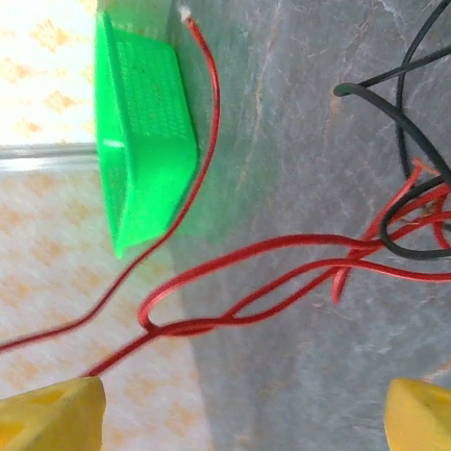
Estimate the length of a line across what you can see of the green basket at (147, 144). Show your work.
Actual size ≈ 32.6 cm
Edge pixels: (133, 34), (157, 236)
Size in pixels = √((157 − 133)² + (236 − 34)²) = 203 px
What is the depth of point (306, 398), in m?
0.35
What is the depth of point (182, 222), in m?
0.65
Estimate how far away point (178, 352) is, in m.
0.78
